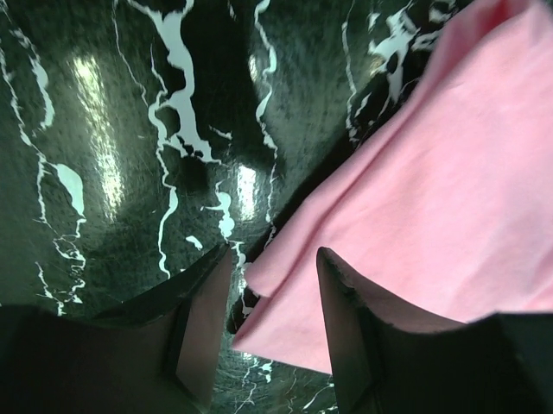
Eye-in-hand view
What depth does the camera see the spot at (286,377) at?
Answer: 278 mm
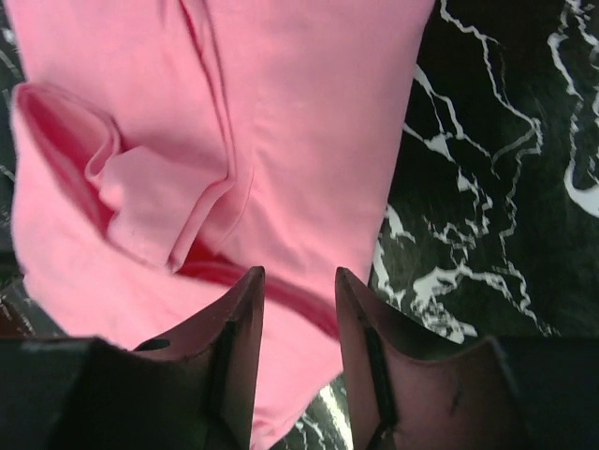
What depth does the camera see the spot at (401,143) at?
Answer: 162 mm
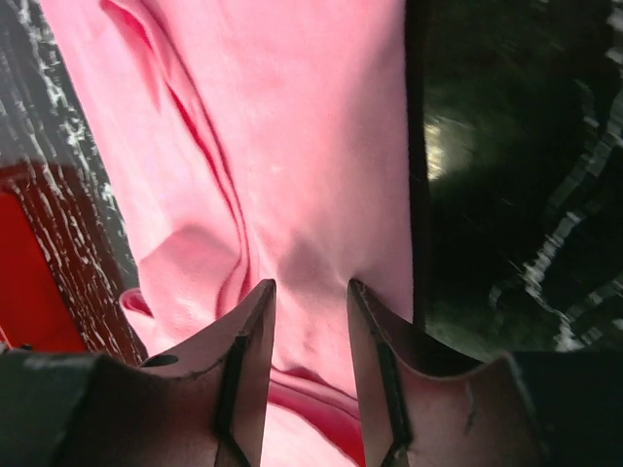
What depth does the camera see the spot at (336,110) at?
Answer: 118 mm
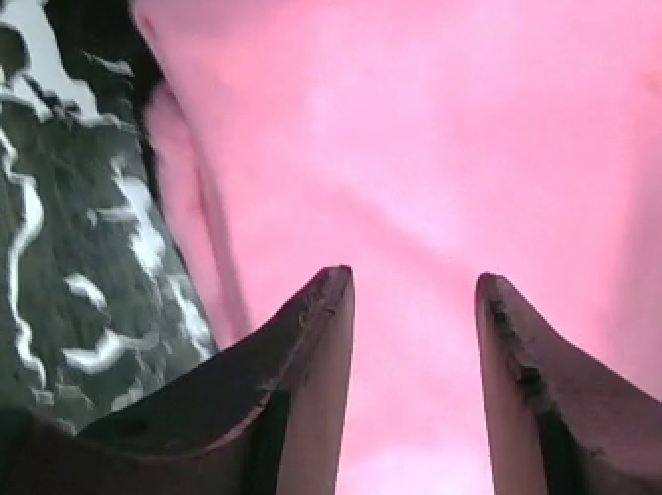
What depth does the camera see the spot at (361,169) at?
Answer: 211 mm
